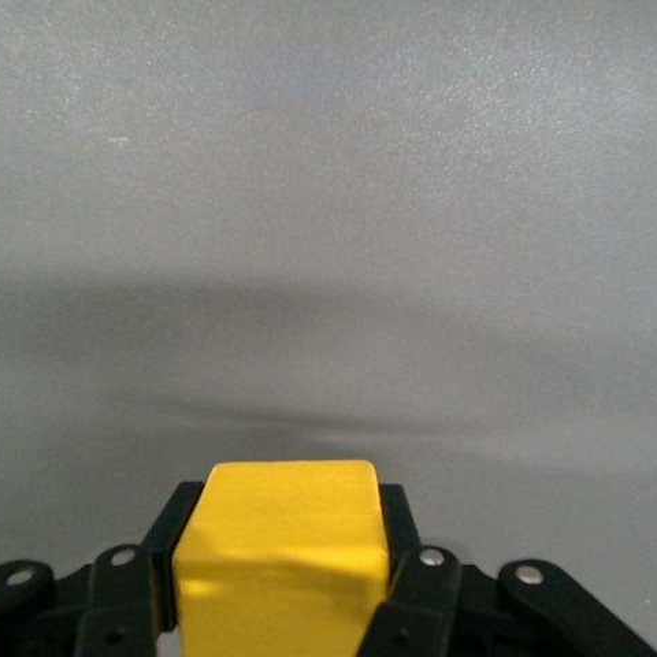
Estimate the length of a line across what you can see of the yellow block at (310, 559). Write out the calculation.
Actual size: about 4.8 cm
Endpoints: (173, 559), (388, 559)
Size in pixels = 388 - 173 = 215 px
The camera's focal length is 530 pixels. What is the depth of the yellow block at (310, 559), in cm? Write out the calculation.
Distance from the camera = focal length * actual size / size in pixels = 530 * 4.8 / 215 = 11.8 cm
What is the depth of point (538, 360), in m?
0.21
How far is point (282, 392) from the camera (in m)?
0.21
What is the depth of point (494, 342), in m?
0.21
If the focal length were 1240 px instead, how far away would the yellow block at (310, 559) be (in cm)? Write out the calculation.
Distance from the camera = focal length * actual size / size in pixels = 1240 * 4.8 / 215 = 27.7 cm
